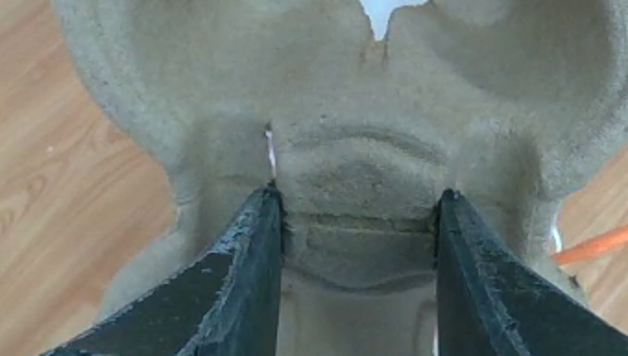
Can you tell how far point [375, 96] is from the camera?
143 mm
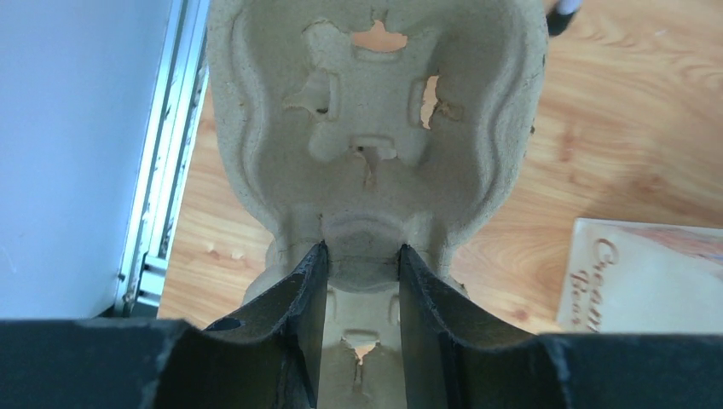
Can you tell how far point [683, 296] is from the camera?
229 mm
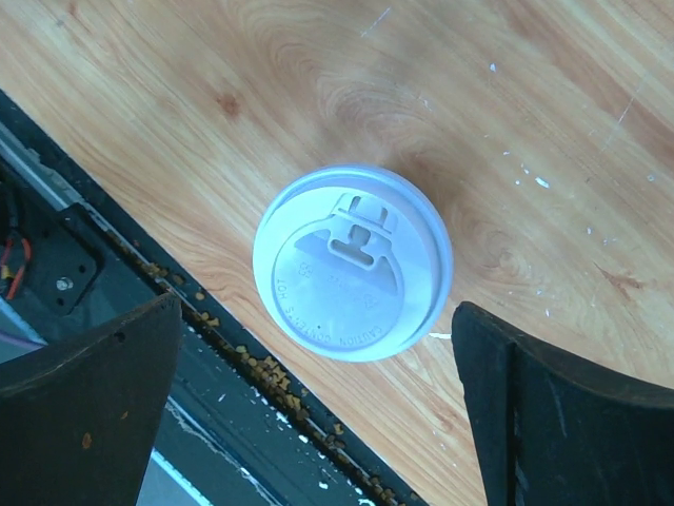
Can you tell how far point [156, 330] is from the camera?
127 mm
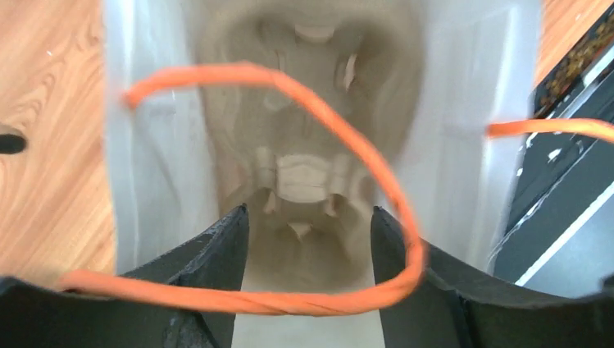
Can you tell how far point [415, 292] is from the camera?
85 mm
